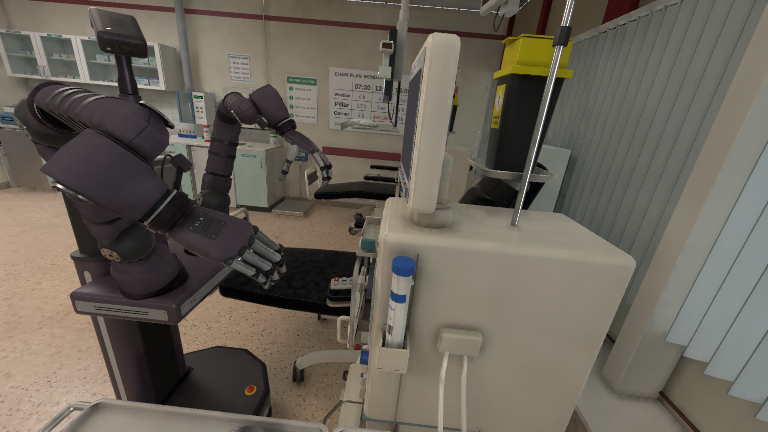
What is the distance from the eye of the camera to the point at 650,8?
1408 millimetres

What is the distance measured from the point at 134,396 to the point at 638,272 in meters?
2.178

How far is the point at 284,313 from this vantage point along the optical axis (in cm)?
218.9

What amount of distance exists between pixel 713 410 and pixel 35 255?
4.699 meters

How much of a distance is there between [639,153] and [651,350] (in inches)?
35.65

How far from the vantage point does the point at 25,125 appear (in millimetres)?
510

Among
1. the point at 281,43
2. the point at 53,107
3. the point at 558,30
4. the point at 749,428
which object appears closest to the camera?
the point at 53,107

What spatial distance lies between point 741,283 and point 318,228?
3.471 m

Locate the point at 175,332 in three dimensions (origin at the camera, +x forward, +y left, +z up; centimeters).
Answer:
(125.8, 90.7, -50.7)

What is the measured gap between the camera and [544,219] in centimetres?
84.4

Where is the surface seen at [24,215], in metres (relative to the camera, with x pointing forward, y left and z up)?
(3.385, 4.208, 0.006)

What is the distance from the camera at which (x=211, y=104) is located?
414.0 centimetres

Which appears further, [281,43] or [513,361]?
[281,43]

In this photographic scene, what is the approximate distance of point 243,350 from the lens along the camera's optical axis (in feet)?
4.990

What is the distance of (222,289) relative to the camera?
150.2 cm

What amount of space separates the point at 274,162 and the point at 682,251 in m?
4.143

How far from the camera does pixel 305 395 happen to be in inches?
62.42

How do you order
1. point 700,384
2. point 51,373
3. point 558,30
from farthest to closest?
point 51,373
point 700,384
point 558,30

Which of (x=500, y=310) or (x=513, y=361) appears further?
(x=513, y=361)

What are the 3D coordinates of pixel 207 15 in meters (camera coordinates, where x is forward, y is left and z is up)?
(3.848, 2.349, 2.668)

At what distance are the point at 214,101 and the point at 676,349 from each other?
5246 mm

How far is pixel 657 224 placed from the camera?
49.63 inches

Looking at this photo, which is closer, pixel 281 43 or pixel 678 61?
pixel 678 61
